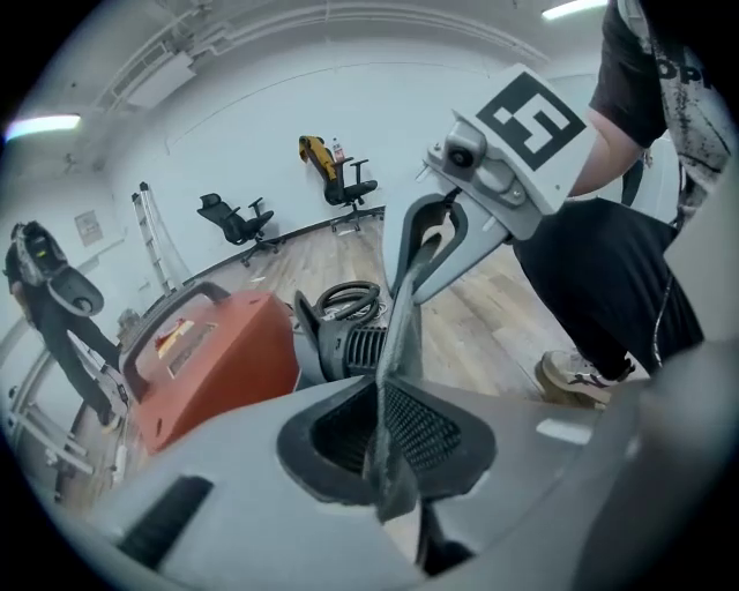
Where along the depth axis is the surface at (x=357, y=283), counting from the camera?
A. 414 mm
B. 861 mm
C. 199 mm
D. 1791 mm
B. 861 mm

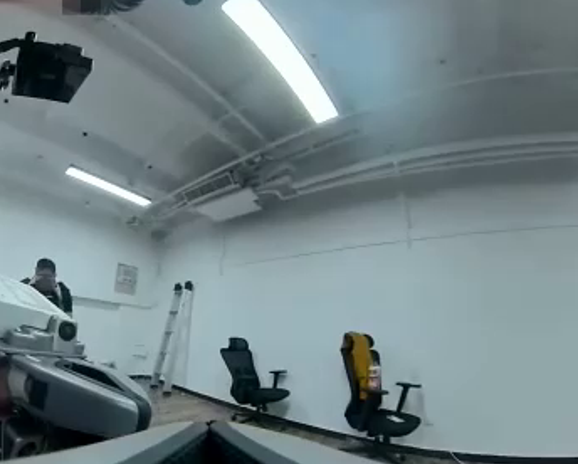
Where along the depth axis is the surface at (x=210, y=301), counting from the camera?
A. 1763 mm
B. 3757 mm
B. 3757 mm

